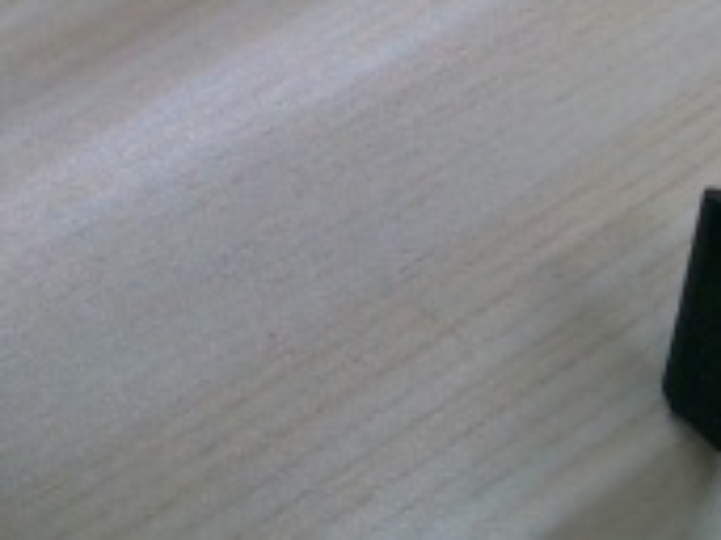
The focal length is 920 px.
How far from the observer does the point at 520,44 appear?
12.4 centimetres

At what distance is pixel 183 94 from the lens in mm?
112

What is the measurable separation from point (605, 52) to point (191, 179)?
57 mm

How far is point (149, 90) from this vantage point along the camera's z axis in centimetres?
11.1

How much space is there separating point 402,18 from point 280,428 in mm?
56

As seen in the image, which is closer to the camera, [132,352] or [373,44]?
[132,352]

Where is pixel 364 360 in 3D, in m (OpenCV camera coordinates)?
(0.000, 0.010, 0.105)

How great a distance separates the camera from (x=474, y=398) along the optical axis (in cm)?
10.6

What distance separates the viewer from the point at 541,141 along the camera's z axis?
0.120 m

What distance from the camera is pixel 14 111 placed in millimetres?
107

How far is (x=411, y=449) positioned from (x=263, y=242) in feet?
0.091

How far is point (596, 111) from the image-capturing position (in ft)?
0.402

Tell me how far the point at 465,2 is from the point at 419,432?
58mm

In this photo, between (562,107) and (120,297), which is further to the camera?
(562,107)

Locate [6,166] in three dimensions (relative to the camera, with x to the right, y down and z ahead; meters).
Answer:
(-0.042, -0.012, 0.104)

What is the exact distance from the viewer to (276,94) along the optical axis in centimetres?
11.5

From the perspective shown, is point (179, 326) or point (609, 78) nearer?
point (179, 326)

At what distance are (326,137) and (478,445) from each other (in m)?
0.039

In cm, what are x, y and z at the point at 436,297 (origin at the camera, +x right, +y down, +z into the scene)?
(0.8, 0.3, 10.9)

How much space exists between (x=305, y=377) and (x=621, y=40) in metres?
0.063

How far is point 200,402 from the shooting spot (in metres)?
0.100
